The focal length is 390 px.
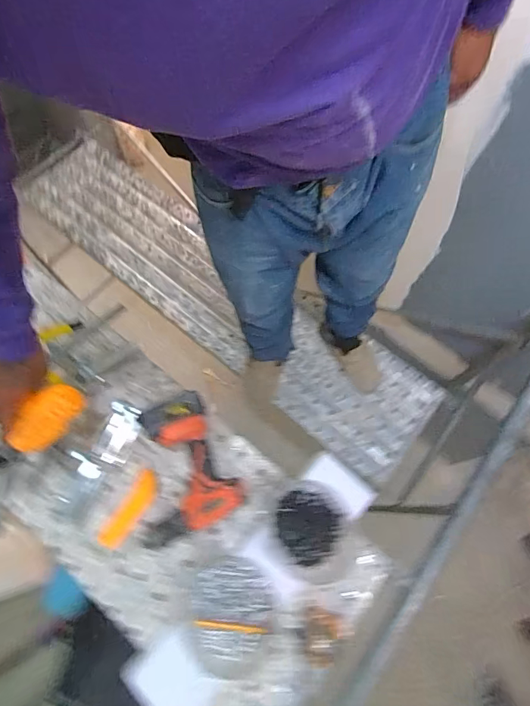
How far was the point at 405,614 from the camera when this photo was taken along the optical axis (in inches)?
27.90

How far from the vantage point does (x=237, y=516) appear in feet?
2.423

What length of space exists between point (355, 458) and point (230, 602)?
0.654 metres

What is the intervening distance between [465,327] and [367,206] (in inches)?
35.90

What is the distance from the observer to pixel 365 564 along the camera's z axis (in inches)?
28.08

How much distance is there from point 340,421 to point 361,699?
705mm

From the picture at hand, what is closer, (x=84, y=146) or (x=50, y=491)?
(x=50, y=491)

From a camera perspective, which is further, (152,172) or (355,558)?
(152,172)

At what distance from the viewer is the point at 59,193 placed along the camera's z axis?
1.575m

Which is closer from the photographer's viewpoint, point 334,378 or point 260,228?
point 260,228

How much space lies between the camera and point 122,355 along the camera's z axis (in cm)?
86.9

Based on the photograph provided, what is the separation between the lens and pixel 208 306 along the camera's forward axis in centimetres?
138.9

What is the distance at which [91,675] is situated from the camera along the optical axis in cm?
80.3

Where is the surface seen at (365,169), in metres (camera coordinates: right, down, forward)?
(0.136, -0.247, 0.533)

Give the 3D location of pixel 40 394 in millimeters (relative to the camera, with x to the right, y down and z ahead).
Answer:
(-338, 63, 593)

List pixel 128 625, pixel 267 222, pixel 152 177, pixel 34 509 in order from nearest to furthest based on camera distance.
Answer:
pixel 267 222 < pixel 128 625 < pixel 34 509 < pixel 152 177

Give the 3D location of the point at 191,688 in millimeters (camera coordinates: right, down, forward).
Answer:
(-120, 548, 645)

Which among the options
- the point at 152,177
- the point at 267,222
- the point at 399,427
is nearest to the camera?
the point at 267,222

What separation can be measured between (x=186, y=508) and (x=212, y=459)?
9.9 centimetres

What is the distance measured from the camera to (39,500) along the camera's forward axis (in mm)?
757

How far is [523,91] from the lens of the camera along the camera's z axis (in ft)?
2.588

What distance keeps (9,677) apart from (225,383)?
1.784m

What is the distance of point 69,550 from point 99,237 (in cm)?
115.0
